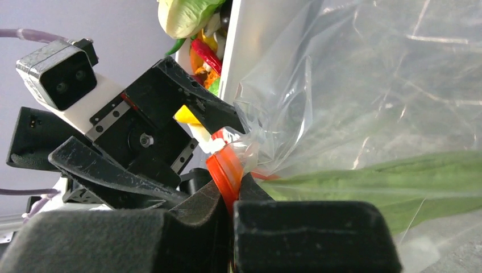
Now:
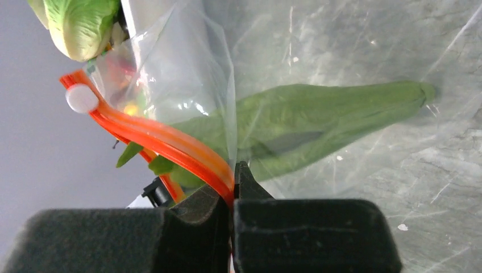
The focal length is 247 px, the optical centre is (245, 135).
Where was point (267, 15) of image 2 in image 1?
[373, 50]
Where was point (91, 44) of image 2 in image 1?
[189, 25]
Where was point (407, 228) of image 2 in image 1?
out of view
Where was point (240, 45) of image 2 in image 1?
[329, 72]
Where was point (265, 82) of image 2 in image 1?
[342, 117]
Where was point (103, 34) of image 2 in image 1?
[202, 20]
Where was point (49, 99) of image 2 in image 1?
[132, 61]
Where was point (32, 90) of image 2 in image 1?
[122, 50]
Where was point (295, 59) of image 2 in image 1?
[388, 105]
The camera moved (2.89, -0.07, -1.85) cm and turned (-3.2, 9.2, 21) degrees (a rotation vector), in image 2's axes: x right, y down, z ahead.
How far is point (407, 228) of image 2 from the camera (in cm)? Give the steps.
Match in image 1: out of view, so can't triangulate
Depth by eye: about 28.7 cm
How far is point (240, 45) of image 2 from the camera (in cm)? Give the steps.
Match in image 1: (329, 72)
Lens distortion: small
Without the rotation = (329, 72) rotated by (3.2, -9.2, -21) degrees = (259, 41)
Disparity in x = 259 - 240 = 19 px
Pixels from centre = 259 - 245 = 14 px
Depth = (focal length * move right - pixels from centre * move ahead) / disparity = (247 * 2.89 - 14 * (-1.85)) / 19 = (713.83 - (-25.9)) / 19 = 739.73 / 19 = 38.9 cm
